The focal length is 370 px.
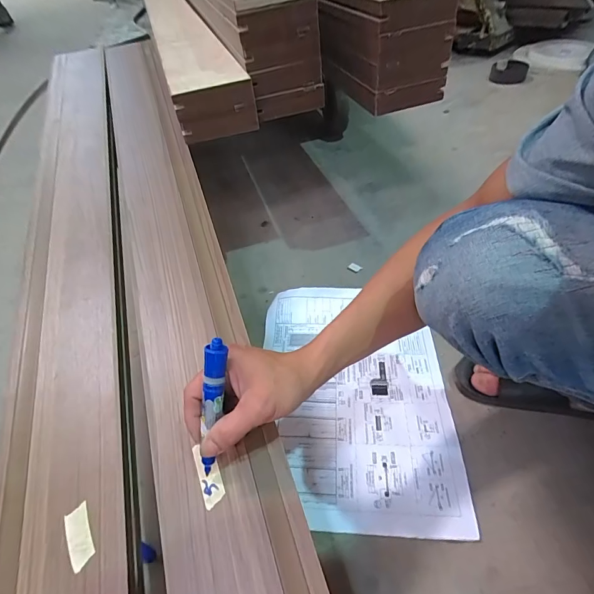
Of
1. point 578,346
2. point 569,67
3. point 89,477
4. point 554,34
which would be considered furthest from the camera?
point 554,34

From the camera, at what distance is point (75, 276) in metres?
0.505

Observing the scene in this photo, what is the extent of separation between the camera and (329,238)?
900mm

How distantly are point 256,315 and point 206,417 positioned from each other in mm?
430

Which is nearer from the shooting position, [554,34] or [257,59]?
[257,59]

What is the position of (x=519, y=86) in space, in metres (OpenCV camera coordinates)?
(0.821, -0.776, 1.428)

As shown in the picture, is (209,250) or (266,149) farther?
(266,149)

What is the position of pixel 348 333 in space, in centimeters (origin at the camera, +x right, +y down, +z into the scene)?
(5.1, 3.6, 37.0)

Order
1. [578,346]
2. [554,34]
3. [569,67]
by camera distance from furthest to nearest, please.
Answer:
[554,34] > [569,67] > [578,346]

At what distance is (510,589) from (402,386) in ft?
0.889

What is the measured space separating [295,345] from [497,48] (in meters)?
1.704

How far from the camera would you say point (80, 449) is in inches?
14.24

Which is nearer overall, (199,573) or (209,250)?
(199,573)

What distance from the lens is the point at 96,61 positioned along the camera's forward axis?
0.924 m

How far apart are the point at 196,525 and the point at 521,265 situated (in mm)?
333

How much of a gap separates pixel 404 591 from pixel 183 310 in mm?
417

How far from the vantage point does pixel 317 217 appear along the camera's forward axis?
0.950 meters

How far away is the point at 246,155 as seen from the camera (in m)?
1.195

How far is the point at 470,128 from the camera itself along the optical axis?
4.156 ft

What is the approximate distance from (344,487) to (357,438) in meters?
0.070

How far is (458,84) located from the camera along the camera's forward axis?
1.386 meters

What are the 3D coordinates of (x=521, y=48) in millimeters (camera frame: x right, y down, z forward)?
(896, -993, 1556)

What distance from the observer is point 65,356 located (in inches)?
16.51
